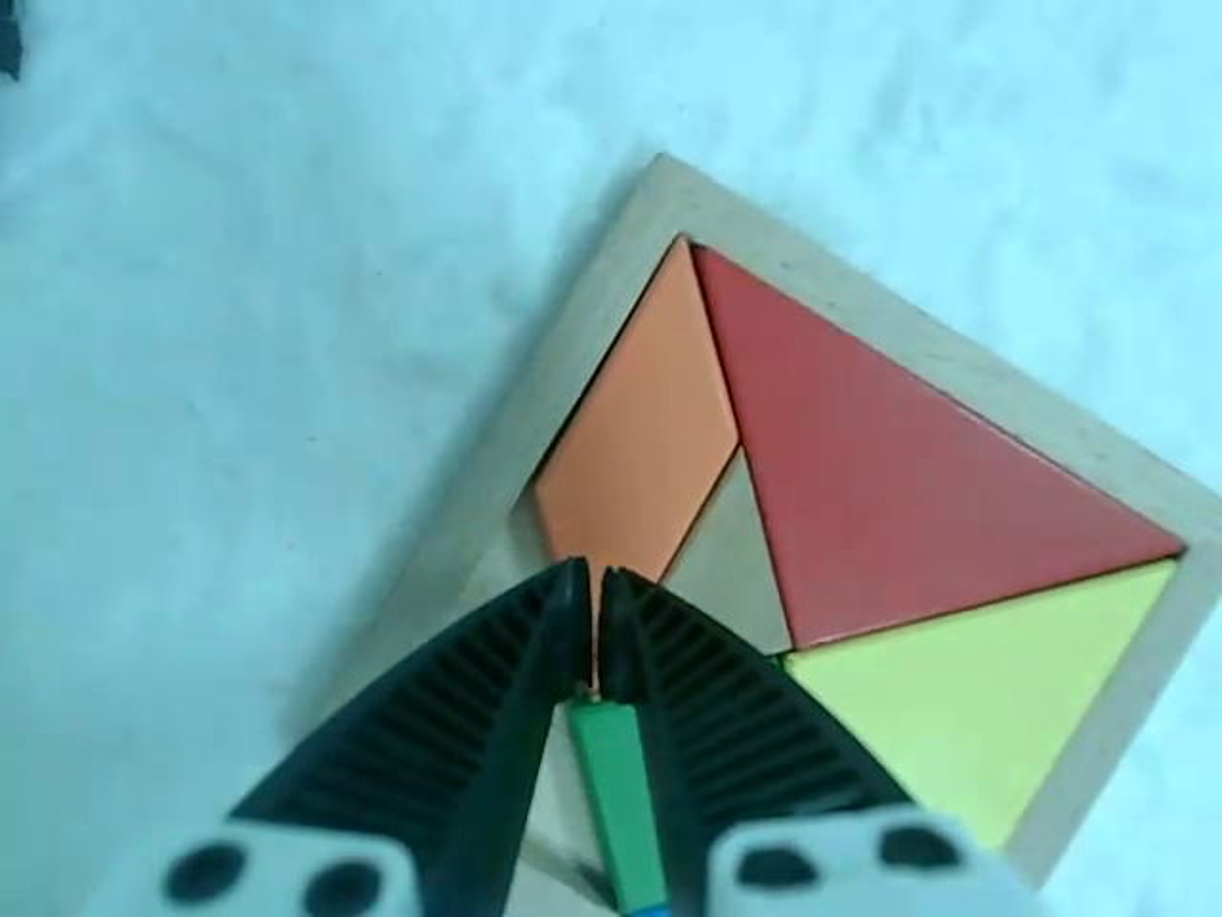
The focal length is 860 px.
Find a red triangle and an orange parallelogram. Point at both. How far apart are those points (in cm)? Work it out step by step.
Red triangle: at (898, 480), depth ≈ 14.0 cm
Orange parallelogram: at (640, 430), depth ≈ 13.7 cm
Offset across the image ≈ 4.3 cm
Depth offset = 14.0 - 13.7 = 0.3 cm
Total distance = sqrt(offset across the image^2 + depth offset^2) = sqrt(4.3^2 + 0.3^2) = 4.3 cm
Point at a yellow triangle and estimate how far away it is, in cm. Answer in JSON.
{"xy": [974, 698], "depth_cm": 14.2}
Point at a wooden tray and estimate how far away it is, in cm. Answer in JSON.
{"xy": [936, 365], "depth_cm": 14.0}
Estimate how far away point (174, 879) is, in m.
0.069
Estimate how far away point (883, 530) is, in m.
0.140
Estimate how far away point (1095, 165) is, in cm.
14.7
